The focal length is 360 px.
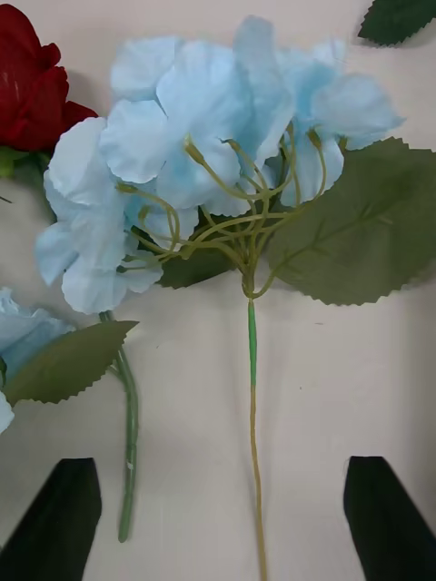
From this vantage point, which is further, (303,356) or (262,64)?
(303,356)

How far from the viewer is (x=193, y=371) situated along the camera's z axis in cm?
21.6

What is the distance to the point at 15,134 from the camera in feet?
0.56

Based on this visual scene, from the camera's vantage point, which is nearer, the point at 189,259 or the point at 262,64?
the point at 262,64

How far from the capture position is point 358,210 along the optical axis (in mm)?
198

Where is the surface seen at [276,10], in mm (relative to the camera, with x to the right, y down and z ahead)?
(36, -161, 202)

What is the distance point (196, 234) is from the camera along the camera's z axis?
180 millimetres

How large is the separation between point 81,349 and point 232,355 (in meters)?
0.09

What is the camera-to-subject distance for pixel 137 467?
223 mm

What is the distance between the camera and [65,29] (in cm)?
22.0

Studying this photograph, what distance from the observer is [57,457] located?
0.23 m

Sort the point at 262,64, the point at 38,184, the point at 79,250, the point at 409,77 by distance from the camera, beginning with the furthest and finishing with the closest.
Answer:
the point at 38,184 > the point at 409,77 > the point at 79,250 > the point at 262,64

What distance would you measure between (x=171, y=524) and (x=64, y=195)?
203 millimetres

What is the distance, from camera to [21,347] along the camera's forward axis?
174 mm

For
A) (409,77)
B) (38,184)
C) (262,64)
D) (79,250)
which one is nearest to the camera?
(262,64)

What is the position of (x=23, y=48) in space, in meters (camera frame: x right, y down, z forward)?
(-0.095, -0.122, 0.177)

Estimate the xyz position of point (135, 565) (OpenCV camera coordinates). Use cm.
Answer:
(-5.0, 17.5, 22.6)

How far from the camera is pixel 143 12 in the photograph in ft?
0.70

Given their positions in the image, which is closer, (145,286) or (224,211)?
(224,211)

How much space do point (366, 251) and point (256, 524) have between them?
175 mm

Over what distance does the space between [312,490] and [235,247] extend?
0.15 metres

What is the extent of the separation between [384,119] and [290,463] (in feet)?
0.61

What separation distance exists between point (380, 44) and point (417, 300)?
0.14 m
